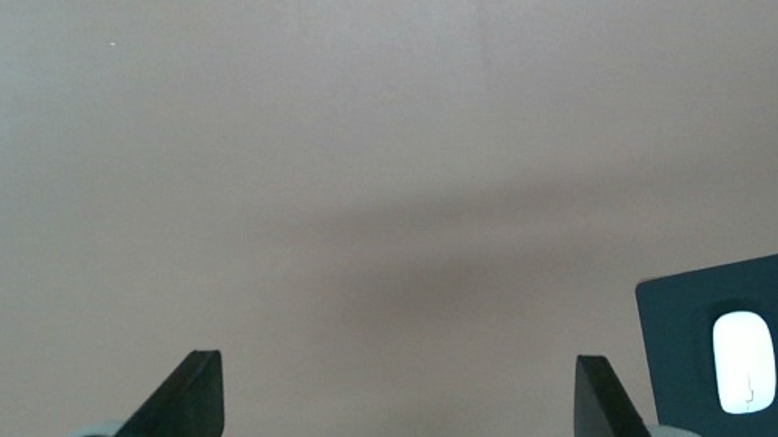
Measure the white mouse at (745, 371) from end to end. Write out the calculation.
True size ≈ 11.0 cm
Opposite edges: (739, 312), (750, 412)
Size in the image = √((750 - 739)² + (412 - 312)²) = 101 px
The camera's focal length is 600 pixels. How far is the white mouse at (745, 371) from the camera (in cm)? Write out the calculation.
Distance = focal length × true size / size in the image = 600 × 11.0 / 101 = 65.3 cm
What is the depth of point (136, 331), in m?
0.646
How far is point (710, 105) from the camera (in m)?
0.598
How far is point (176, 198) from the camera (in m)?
0.626
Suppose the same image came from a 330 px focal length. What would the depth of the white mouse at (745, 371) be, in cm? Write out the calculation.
Distance = focal length × true size / size in the image = 330 × 11.0 / 101 = 35.9 cm
